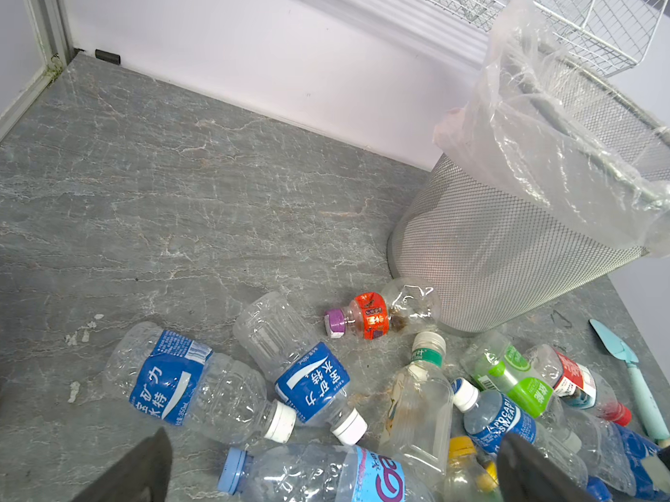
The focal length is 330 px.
For pointing at the large blue-labelled bottle at [332, 498], the required shift in the wrist image is down.
For the fingertips to be even with the large blue-labelled bottle at [332, 498], the arm must advance 11.0 centimetres.
The left-right offset of the large blue-labelled bottle at [332, 498] with respect to the end effector is 0.8 centimetres right.
